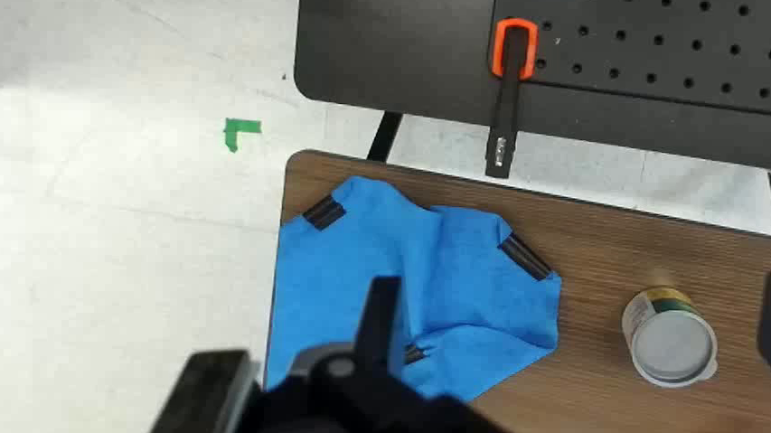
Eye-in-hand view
Operator: What gripper opening do I need for the can at column 672, row 344?
A: 63 millimeters B: 234 millimeters C: 121 millimeters D: 451 millimeters
Robot: A
Operator: In this picture, how far from the camera is the can at column 672, row 344?
A: 501 millimeters B: 306 millimeters
Robot: A
